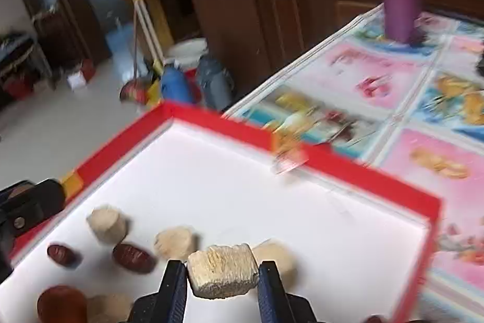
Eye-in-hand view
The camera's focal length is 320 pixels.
1. Which way should I push the pale rough chunk to get it closer to the orange-brown fruit seen at (62, 310): left or right, from the camera's view?
left
2. If a sideways scanning beam hits the pale rough chunk after the orange-brown fruit seen at (62, 310), is it travelling toward the left or right?
right
3. Which side of the frame, right or left, is free of the red-rimmed white tray seen at (382, 183)?
left
